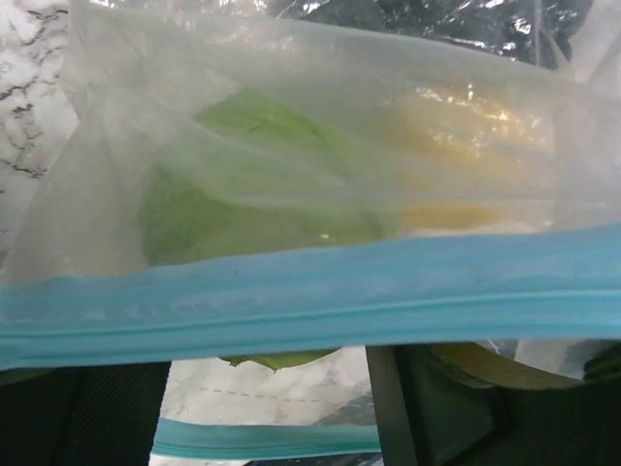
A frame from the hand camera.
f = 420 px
The depth of the point at 9,357 is 0.08 m.
Seen from the camera, the point at 390,391 lies at a depth of 0.11 m.
Between the point at 41,128 and the point at 495,362, the greater distance from the camera belongs to the point at 41,128.
Measured from the camera, the point at 130,156 is 0.16 m away.
Measured from the camera, the point at 174,212 is 0.16 m away.
The distance between the lens and the point at 132,58 is 0.16 m.
Measured in 3D, the distance from the point at 130,156 to the point at 9,357 is 0.10 m.
